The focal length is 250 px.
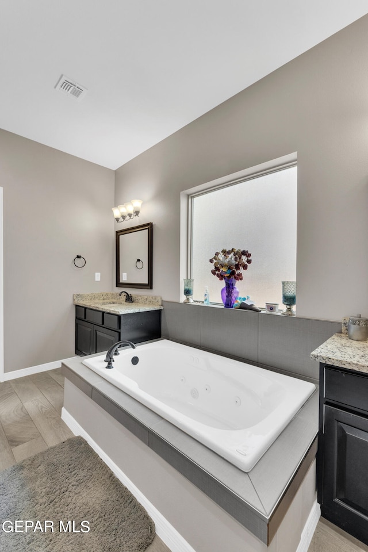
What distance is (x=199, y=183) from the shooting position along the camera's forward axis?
2508mm

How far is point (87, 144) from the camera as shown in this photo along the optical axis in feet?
9.93

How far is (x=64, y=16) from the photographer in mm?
1546

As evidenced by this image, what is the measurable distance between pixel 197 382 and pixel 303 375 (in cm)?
79

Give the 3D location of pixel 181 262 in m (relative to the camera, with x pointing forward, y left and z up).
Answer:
(2.72, 0.03, 0.15)

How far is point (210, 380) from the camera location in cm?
193

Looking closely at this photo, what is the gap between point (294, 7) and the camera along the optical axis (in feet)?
4.87

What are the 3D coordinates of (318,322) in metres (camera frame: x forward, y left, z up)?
(1.69, -0.91, -0.31)

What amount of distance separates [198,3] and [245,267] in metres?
1.74

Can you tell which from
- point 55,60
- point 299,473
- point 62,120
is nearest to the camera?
point 299,473

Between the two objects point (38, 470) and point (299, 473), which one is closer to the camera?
point (299, 473)

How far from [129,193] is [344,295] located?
288 centimetres

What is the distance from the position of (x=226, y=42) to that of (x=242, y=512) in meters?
2.54

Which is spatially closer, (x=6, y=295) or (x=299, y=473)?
(x=299, y=473)

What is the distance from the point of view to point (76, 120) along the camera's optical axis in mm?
2555

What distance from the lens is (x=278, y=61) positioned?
1847 millimetres

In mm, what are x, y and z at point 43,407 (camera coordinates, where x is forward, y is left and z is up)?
(2262, 1270, -1187)

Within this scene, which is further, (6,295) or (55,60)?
(6,295)

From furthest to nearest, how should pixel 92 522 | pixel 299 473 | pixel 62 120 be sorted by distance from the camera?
pixel 62 120
pixel 92 522
pixel 299 473

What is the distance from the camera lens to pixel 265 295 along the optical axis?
2.19 meters

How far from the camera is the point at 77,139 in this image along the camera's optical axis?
291 centimetres

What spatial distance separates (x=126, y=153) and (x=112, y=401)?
2.95 metres

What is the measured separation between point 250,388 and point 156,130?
267 centimetres
